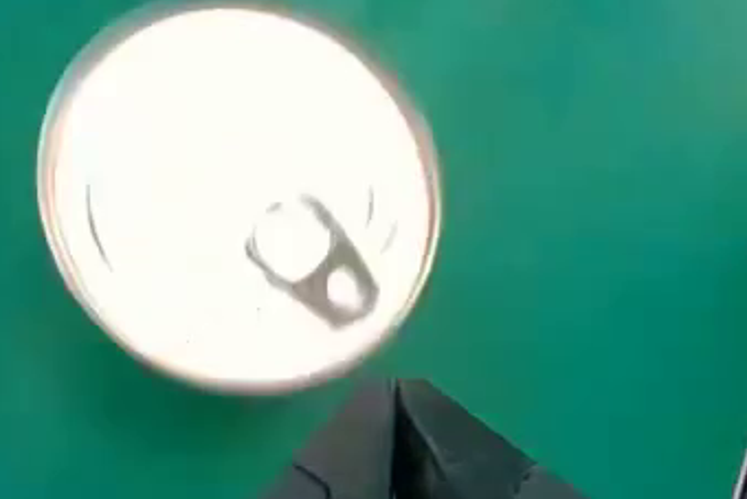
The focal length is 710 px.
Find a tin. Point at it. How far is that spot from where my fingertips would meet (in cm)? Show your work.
Where the fingertips would meet: pixel (399, 412), depth ≈ 11.0 cm
Tin: pixel (242, 163), depth ≈ 15.1 cm
Forward = object depth - fingertip depth = 15.1 - 11.0 = 4.1 cm
Right of the fingertips ≈ -2.9 cm
Down from the fingertips ≈ -4.5 cm
Total distance = √(forward² + right² + down²) = √(4.1² + (-2.9)² + (-4.5)²) = 6.7 cm
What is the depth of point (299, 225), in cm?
15.3
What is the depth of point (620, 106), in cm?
23.5
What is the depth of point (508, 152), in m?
0.22
